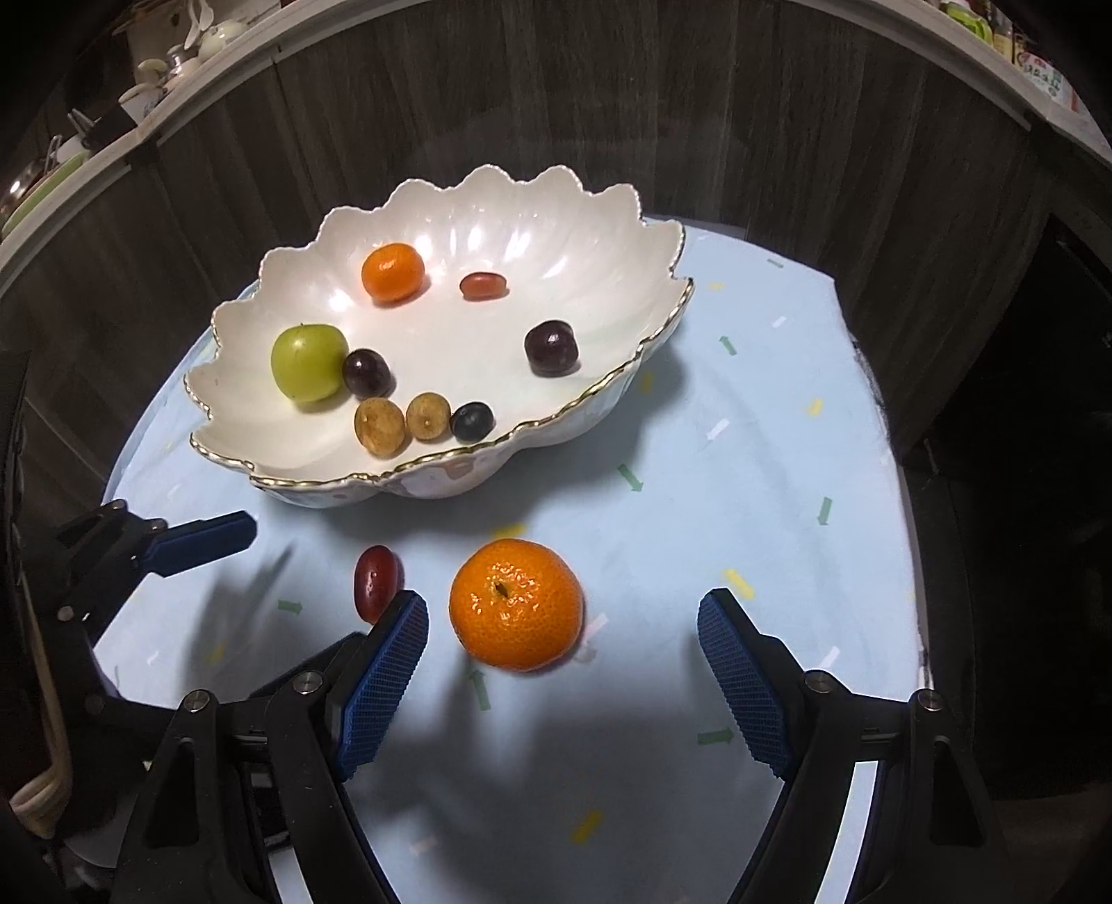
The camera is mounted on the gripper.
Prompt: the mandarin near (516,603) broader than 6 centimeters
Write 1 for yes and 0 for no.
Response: 0

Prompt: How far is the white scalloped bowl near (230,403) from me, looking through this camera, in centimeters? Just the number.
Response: 18.2

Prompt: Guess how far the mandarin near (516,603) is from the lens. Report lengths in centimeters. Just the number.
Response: 13.0

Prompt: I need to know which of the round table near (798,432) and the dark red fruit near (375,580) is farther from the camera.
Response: round table

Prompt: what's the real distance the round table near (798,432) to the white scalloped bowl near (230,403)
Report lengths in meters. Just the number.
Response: 0.304

